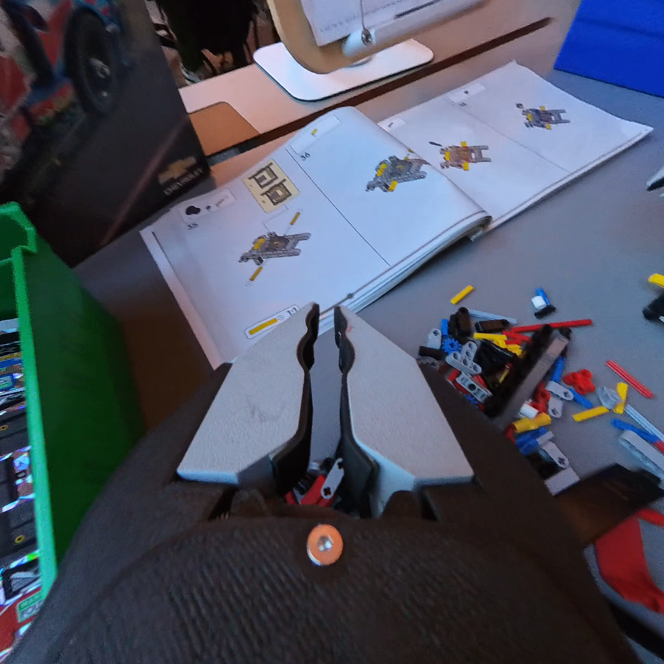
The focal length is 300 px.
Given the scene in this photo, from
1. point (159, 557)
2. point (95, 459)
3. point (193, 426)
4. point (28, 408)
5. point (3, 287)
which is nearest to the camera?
point (159, 557)

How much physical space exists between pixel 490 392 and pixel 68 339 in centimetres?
24.7

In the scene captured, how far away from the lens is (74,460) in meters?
0.114

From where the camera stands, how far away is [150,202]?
0.289 meters

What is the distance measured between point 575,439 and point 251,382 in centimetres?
21.9

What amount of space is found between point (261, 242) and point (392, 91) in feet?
0.978

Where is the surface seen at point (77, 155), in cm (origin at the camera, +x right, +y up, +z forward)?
(-19.5, 13.5, 22.8)

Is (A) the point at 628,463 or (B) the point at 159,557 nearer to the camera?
(B) the point at 159,557

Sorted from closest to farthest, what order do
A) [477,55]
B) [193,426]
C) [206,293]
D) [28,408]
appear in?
[193,426], [28,408], [206,293], [477,55]

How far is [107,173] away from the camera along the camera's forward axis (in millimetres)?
249

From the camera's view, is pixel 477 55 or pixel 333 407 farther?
pixel 477 55

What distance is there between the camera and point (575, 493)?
0.175 m

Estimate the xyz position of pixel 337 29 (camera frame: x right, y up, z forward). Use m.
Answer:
(0.004, 0.293, 0.295)

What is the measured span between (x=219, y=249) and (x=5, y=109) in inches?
5.88

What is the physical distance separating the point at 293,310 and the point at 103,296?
16.4cm

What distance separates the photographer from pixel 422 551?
0.160ft

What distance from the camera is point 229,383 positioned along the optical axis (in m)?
0.087

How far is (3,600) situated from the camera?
0.398 feet

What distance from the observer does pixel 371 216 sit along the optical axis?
27.0 centimetres

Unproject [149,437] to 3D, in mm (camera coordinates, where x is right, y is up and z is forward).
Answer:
(-44, -25, 71)

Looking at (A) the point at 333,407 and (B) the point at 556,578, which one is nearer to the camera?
(B) the point at 556,578

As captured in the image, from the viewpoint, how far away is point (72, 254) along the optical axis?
261 mm

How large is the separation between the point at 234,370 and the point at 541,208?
1.100ft
